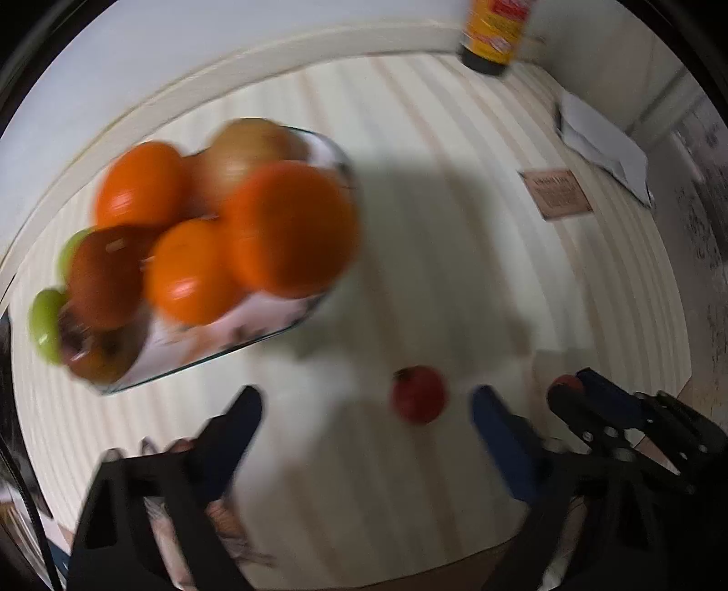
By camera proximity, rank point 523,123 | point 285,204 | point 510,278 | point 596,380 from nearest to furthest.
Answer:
point 285,204
point 596,380
point 510,278
point 523,123

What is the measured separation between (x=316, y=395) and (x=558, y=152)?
0.305 metres

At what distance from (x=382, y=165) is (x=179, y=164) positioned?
0.471ft

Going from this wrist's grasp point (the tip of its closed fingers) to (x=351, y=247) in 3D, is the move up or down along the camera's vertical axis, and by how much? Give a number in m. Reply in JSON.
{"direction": "up", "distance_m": 0.061}

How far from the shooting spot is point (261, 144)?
0.396ft

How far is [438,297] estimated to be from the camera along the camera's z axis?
17.1 cm

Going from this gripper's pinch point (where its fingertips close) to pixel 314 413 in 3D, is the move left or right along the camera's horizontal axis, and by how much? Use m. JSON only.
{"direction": "left", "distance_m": 0.031}

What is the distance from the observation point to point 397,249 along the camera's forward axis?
0.177m

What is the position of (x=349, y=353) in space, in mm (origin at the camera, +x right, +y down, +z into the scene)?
(-10, 27, 165)

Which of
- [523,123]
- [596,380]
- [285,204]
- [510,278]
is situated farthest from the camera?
[523,123]

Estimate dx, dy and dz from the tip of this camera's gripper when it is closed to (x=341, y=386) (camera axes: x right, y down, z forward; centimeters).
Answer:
(-1.4, 1.2, 3.1)

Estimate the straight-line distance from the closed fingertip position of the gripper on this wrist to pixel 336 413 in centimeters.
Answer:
4.3

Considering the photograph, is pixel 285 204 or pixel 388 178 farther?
pixel 388 178

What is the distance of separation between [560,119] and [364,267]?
286mm

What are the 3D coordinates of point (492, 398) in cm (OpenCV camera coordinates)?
(4.8, 3.4, 9.5)

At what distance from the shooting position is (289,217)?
10.0 centimetres

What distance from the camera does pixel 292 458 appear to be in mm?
153

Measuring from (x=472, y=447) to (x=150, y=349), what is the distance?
0.753 feet

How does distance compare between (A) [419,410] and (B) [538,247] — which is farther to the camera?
(B) [538,247]

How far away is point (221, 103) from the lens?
8.25 inches

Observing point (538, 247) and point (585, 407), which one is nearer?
point (585, 407)

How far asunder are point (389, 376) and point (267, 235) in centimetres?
10.5

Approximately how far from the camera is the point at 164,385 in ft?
0.527

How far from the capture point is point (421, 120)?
0.653 feet

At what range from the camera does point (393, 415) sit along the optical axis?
158 millimetres

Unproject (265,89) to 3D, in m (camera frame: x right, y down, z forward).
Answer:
(-0.106, -0.229, 0.211)

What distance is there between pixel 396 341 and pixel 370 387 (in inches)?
1.24
